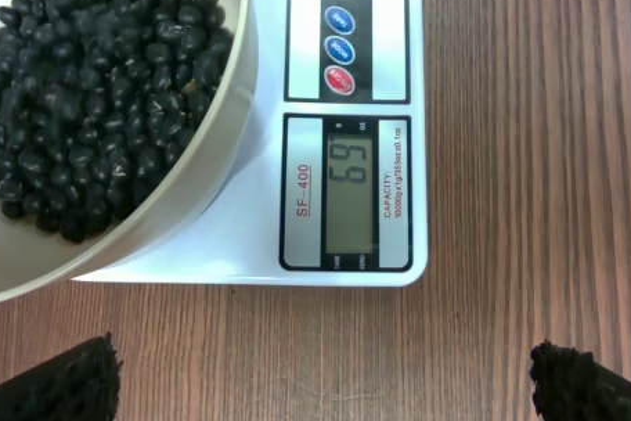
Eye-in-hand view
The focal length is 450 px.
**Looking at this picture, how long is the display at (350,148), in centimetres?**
5.1 cm

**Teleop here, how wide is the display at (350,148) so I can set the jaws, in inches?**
0.8 in

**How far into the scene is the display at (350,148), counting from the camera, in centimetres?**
19.6 cm

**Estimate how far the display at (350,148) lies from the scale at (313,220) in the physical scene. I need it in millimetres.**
35 mm

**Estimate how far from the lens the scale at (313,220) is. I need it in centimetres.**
19.1 cm

